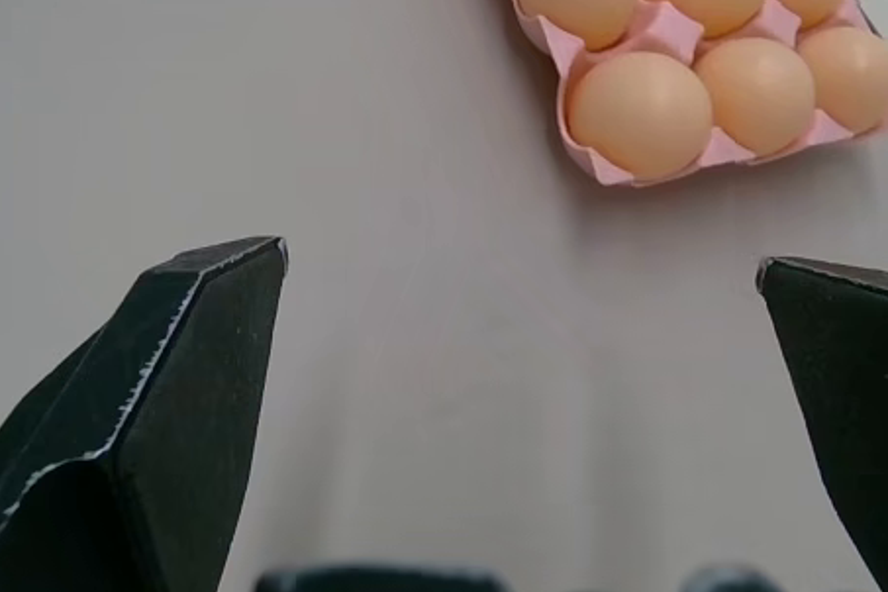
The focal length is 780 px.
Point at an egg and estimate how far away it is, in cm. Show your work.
Location: (761, 85)
Endpoints: (741, 39), (782, 147)
Size in the image = √((782 - 741)² + (147 - 39)²) = 116 px
Physical size ≈ 3.7 cm
Depth = focal length · physical size / size in the image = 780 · 3.7 / 116 = 24.9 cm
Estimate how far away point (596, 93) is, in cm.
23.1
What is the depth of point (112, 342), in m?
0.065
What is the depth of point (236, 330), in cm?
8.2
